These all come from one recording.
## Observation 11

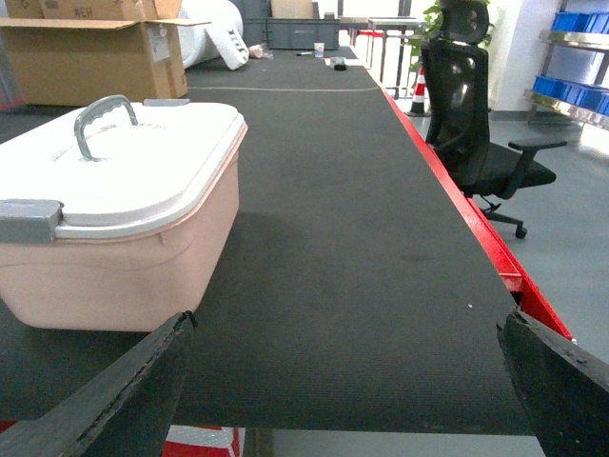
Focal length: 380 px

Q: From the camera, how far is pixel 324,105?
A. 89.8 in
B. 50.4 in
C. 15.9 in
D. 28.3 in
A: B
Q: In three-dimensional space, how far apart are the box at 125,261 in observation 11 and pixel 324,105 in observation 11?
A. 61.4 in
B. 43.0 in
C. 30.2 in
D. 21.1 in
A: B
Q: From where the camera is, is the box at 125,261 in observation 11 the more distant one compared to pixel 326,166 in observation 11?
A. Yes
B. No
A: B
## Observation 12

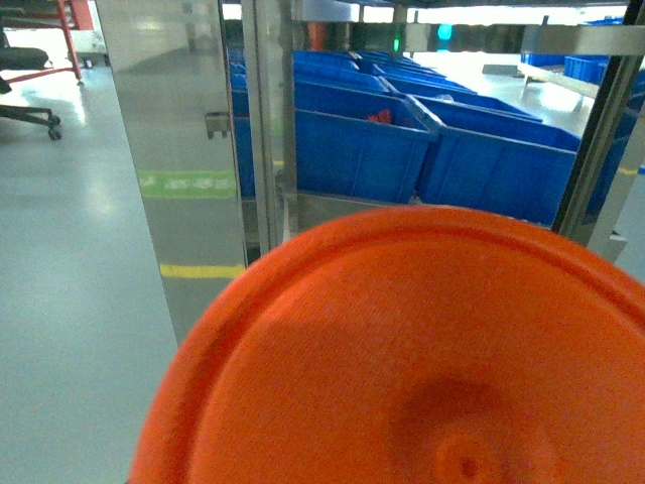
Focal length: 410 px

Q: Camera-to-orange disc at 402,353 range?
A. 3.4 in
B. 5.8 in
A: A
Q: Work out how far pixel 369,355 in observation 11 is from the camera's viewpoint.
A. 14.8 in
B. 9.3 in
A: A
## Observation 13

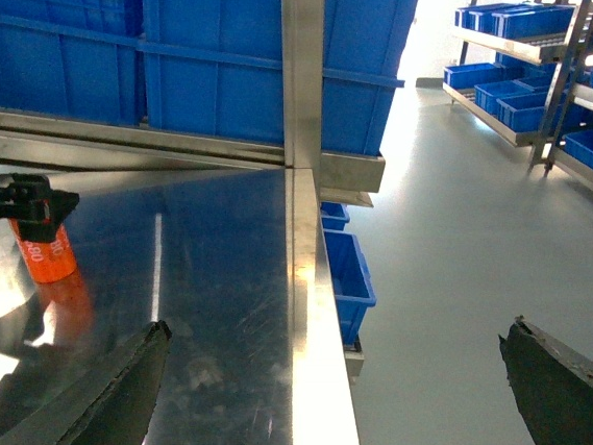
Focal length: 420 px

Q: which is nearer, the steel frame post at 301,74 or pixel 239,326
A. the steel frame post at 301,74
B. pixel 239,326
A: B
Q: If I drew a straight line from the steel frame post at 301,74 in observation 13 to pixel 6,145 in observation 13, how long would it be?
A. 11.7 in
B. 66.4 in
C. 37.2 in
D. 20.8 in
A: D
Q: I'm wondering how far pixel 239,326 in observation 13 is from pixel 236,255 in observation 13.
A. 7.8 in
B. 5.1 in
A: B
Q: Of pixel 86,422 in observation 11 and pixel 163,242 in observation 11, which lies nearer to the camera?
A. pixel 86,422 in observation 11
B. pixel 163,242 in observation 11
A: A
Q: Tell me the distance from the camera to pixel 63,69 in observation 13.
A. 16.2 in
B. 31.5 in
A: B
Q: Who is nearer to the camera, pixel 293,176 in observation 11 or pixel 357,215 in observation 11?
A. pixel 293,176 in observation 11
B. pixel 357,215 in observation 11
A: B
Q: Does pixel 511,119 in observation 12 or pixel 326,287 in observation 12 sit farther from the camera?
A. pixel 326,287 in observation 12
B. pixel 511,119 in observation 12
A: B
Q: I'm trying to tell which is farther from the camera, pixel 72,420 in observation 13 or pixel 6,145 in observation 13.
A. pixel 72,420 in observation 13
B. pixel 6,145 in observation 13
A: B
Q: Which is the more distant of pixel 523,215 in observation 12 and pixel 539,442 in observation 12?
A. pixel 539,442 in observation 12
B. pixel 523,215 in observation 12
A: B
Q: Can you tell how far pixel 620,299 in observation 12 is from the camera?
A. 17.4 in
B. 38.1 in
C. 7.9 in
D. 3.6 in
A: D
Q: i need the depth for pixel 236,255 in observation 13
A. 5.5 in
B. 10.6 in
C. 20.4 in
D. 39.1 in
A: C
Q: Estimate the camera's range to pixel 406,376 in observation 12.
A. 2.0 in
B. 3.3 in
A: B
